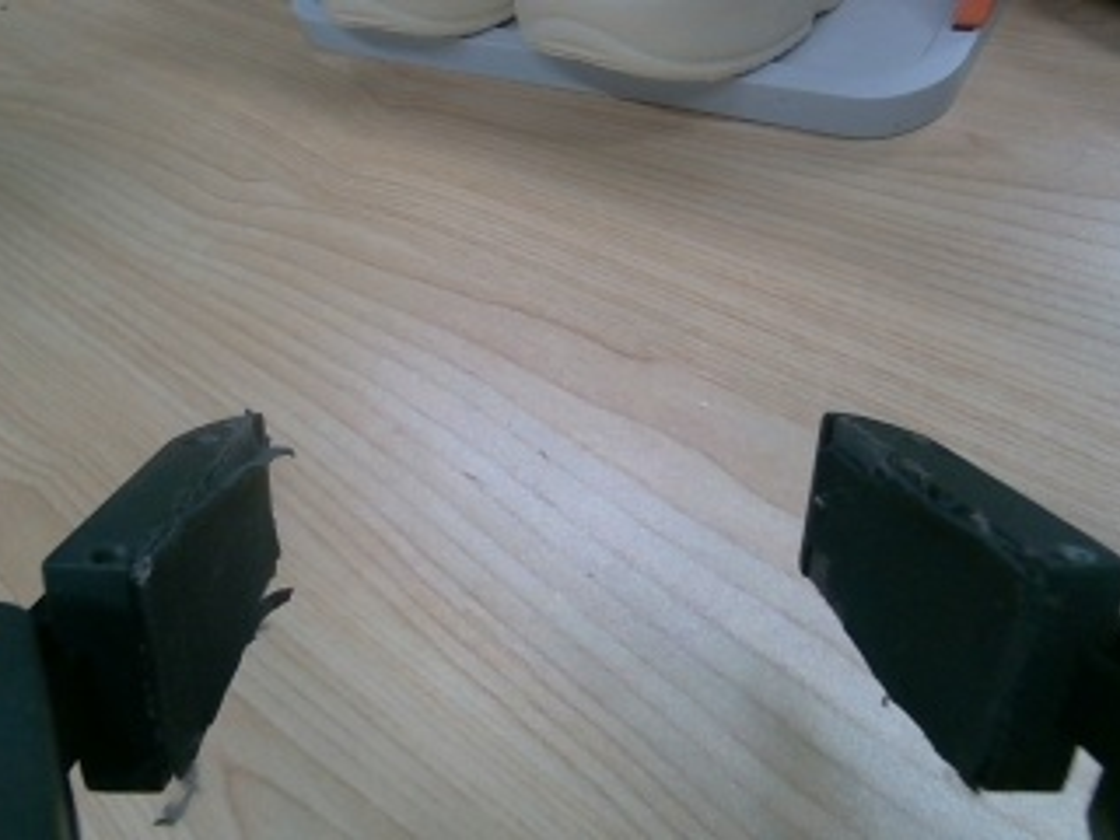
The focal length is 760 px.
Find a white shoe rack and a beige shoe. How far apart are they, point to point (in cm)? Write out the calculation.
White shoe rack: at (869, 78), depth: about 19.4 cm
Beige shoe: at (656, 40), depth: about 19.4 cm
Offset in the image plane: about 5.6 cm
Depth offset = 19.4 - 19.4 = 0.0 cm
Straight-line distance = sqrt(offset in the image plane^2 + depth offset^2) = sqrt(5.6^2 + 0.0^2) = 5.6 cm
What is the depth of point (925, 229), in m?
0.18
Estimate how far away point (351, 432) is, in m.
0.19
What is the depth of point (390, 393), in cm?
19.7
